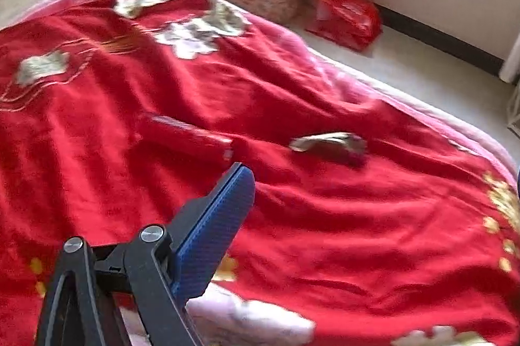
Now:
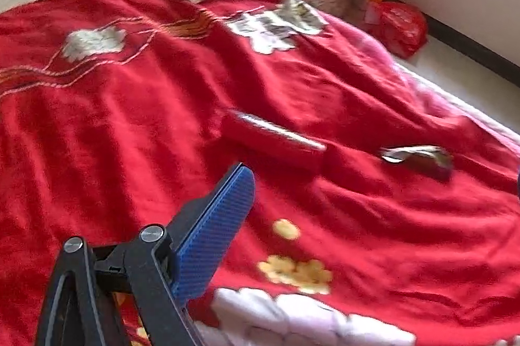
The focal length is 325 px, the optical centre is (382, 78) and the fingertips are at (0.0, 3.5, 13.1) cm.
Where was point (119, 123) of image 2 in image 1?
[59, 137]
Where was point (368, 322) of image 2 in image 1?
[268, 308]
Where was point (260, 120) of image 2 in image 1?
[175, 121]
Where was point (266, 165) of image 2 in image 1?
[180, 162]
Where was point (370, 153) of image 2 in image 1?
[278, 144]
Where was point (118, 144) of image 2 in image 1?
[59, 155]
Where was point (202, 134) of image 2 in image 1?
[128, 139]
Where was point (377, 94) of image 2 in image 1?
[288, 86]
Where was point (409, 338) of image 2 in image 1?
[307, 325]
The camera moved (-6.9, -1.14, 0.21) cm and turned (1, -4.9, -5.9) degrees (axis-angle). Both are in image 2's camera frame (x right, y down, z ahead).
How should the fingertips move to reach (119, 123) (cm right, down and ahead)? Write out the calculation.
Match in image 1: (59, 137)
Lens distortion: too large to triangulate
Depth ≈ 21.8 cm
Right of the camera ≈ -23.6 cm
Down from the camera ≈ 4.0 cm
From the fingertips = (right, down, depth) − fingertips = (-23.6, 4.0, 21.8) − (0.0, 3.5, 13.1) = (-23.6, 0.5, 8.7) cm
Between the fingers? no
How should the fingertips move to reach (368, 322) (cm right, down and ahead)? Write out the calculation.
Match in image 1: (268, 308)
Lens distortion: too large to triangulate
Depth ≈ 16.7 cm
Right of the camera ≈ -0.9 cm
Down from the camera ≈ 15.8 cm
From the fingertips = (right, down, depth) − fingertips = (-0.9, 15.8, 16.7) − (0.0, 3.5, 13.1) = (-0.9, 12.3, 3.6) cm
Between the fingers? no
